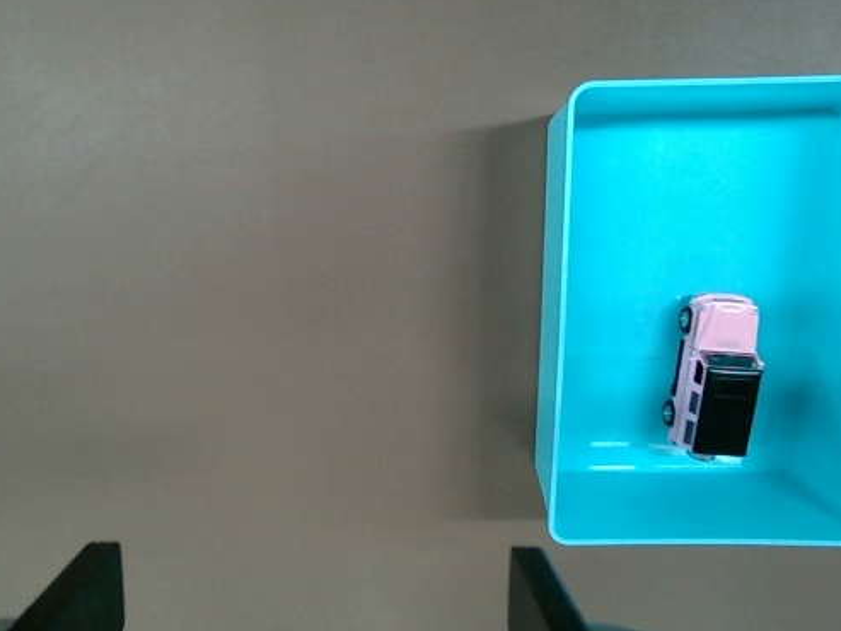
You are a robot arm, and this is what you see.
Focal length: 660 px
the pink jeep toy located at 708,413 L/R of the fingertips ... Right
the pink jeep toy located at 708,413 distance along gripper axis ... 33.2 cm
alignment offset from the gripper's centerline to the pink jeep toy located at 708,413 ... Right 27.6 cm, then down 5.0 cm
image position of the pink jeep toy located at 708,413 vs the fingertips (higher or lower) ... Higher
